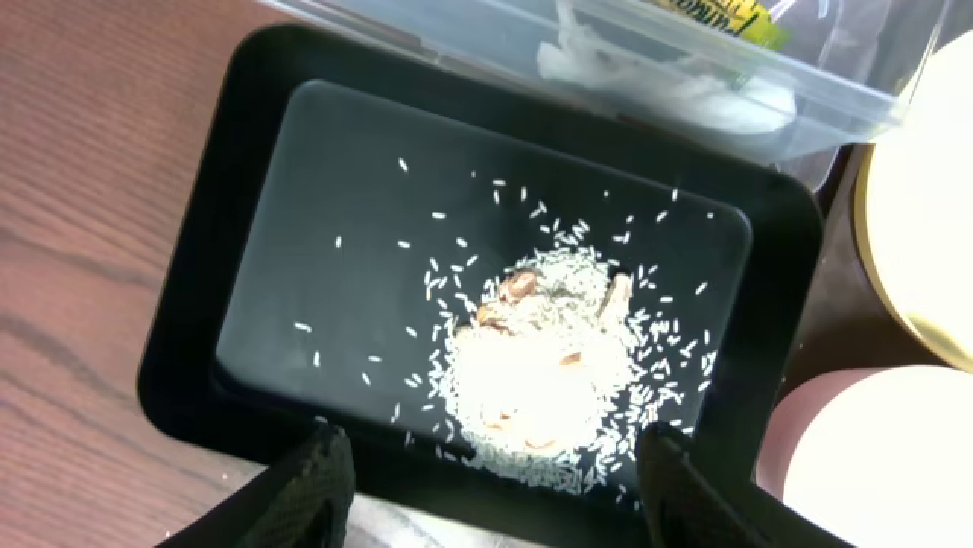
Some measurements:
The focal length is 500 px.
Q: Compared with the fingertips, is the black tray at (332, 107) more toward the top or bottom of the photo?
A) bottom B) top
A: B) top
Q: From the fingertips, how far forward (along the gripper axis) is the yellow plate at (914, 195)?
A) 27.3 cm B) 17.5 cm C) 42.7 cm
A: B) 17.5 cm
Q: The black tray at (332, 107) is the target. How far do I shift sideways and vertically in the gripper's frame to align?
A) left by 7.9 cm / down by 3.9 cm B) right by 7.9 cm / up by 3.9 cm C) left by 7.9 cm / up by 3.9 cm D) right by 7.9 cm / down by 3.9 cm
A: C) left by 7.9 cm / up by 3.9 cm
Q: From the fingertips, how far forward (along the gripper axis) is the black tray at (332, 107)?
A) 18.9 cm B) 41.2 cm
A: A) 18.9 cm
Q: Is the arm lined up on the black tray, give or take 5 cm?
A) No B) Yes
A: A) No
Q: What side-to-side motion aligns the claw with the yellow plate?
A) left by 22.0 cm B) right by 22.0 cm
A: B) right by 22.0 cm
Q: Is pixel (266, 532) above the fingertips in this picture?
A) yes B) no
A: B) no
